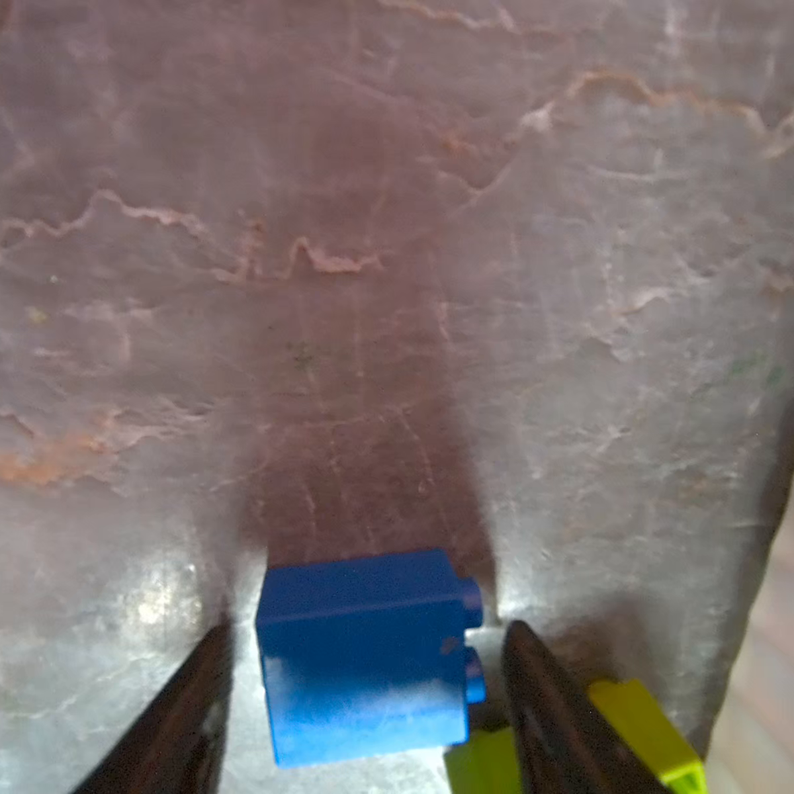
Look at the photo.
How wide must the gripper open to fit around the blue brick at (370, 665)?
~37 millimeters
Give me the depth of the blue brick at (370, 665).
~83 millimeters
